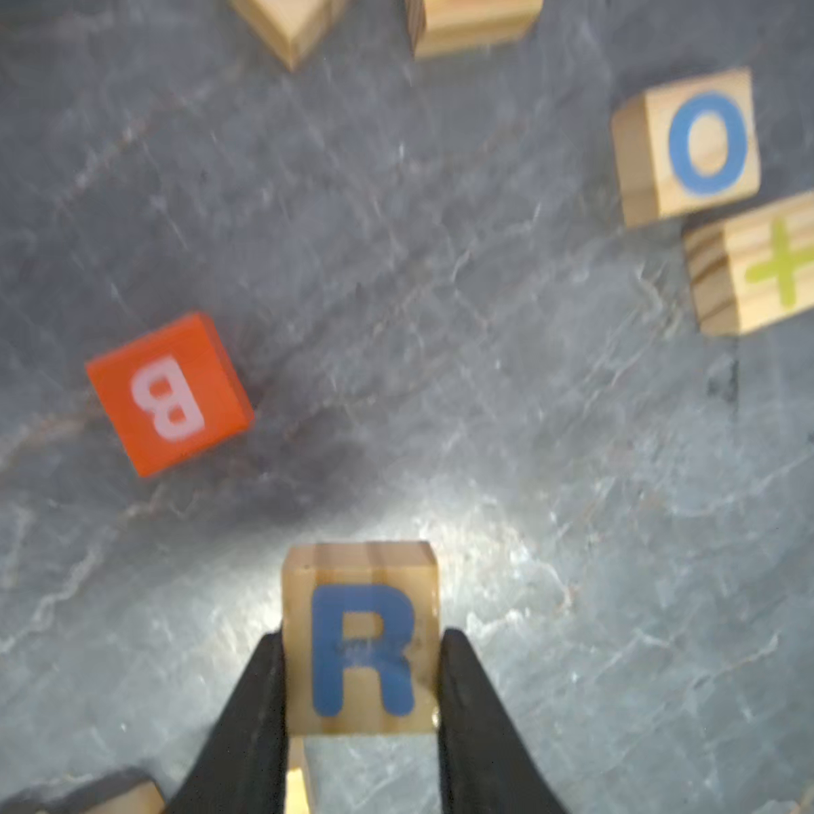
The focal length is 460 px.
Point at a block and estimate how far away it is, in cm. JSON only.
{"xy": [360, 591], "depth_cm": 8.1}
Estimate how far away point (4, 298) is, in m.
0.12
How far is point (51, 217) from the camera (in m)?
0.12
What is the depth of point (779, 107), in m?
0.14
